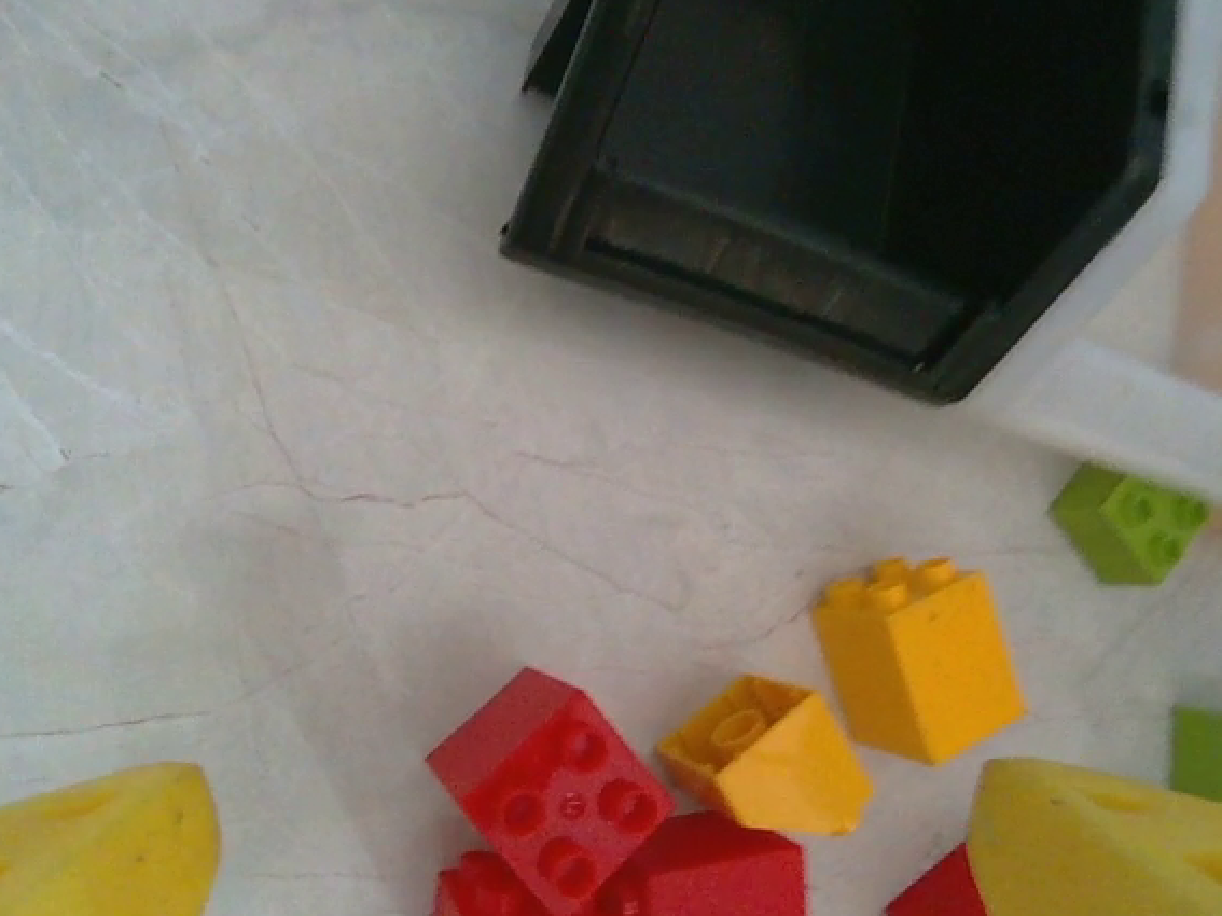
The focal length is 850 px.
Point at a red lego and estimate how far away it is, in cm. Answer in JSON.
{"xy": [537, 768], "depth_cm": 16.0}
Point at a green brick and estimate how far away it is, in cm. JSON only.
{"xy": [1130, 526], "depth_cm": 24.3}
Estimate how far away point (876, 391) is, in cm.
23.9
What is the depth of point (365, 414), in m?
0.190
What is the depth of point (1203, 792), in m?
0.257
